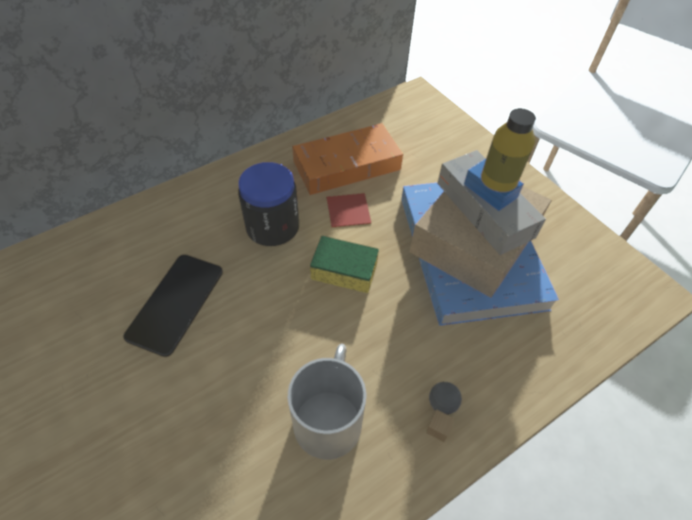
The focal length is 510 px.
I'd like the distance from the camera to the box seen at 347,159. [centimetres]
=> 85.1
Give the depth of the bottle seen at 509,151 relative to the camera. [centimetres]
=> 59.1
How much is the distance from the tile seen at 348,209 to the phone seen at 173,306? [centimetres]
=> 31.0
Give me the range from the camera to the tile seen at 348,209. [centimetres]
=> 83.1
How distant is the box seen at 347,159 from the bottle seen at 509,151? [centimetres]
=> 32.3
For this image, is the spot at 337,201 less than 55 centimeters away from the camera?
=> nope
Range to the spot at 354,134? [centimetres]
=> 88.8
